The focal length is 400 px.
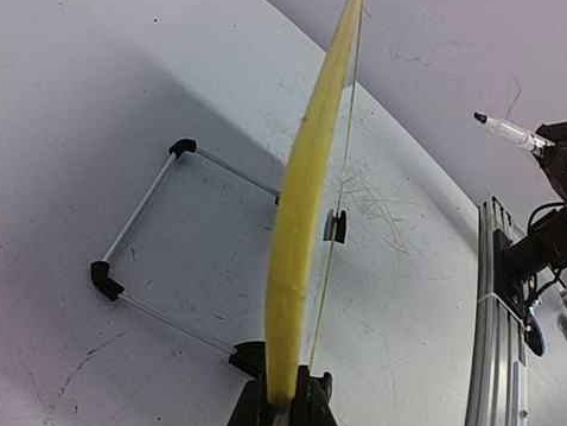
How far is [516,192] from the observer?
2.318ft

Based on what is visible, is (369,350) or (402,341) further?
(402,341)

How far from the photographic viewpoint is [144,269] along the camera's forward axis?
0.809ft

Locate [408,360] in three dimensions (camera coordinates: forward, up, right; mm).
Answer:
(345, -137, 115)

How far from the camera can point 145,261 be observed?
25.1 cm

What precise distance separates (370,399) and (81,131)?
1.000 feet

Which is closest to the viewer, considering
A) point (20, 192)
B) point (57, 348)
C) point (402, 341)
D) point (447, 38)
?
point (57, 348)

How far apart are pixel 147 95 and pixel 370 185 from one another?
28.8 centimetres

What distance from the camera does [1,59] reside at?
25.9cm

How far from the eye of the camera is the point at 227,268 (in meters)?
0.289

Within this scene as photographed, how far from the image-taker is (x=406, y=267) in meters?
0.436

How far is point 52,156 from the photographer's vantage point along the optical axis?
0.815 ft

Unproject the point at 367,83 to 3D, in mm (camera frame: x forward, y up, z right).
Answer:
(748, 251, 164)

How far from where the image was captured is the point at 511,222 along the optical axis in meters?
0.733

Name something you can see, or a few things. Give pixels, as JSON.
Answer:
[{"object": "wire stand", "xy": [141, 210]}]

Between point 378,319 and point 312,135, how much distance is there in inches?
12.57

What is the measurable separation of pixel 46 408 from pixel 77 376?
2.5cm

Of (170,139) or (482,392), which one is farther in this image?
(482,392)
